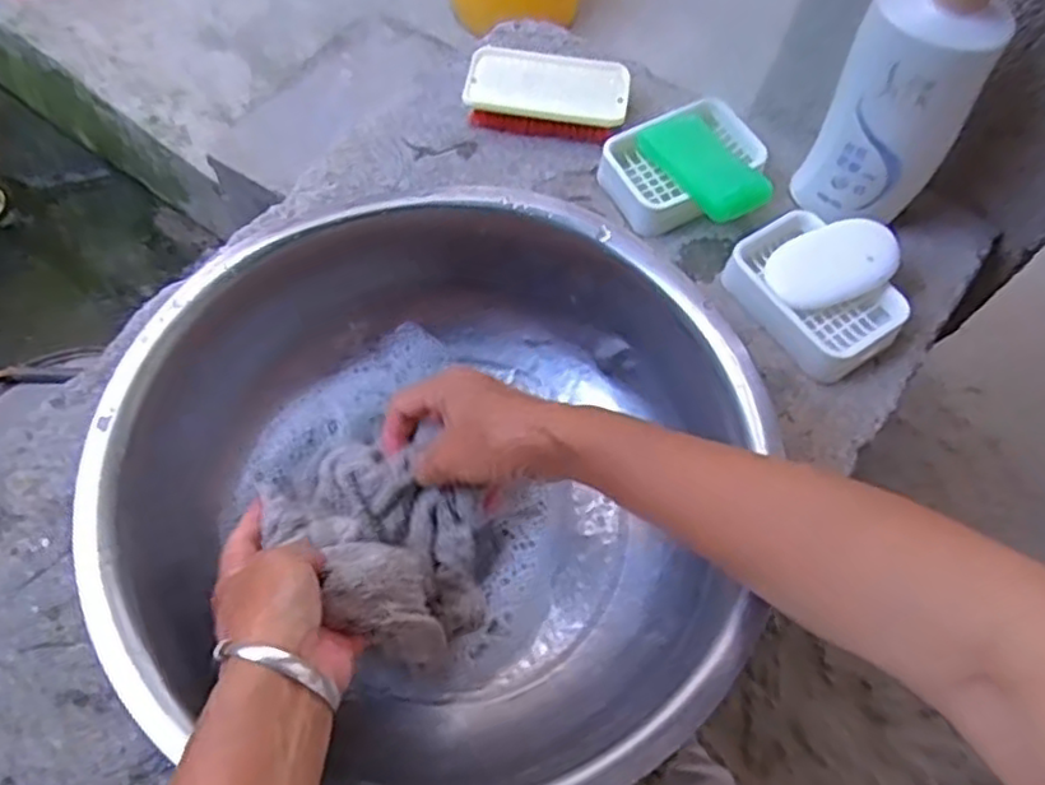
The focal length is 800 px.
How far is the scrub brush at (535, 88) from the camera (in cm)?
65.5
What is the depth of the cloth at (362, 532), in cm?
46.2
